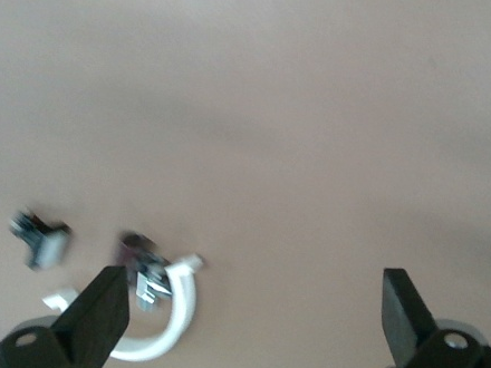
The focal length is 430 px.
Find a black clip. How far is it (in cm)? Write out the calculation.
Pixel: (42, 236)
Endpoints: (13, 234), (66, 252)
Apparent size = sqrt((66 - 13)**2 + (252 - 234)**2) = 56 px
Physical size ~ 6.2 cm
Depth = focal length * physical size / apparent size = 430 * 6.2 / 56 = 47.6 cm
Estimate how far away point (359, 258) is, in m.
0.420
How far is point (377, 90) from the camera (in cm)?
39.2
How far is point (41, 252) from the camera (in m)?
0.483
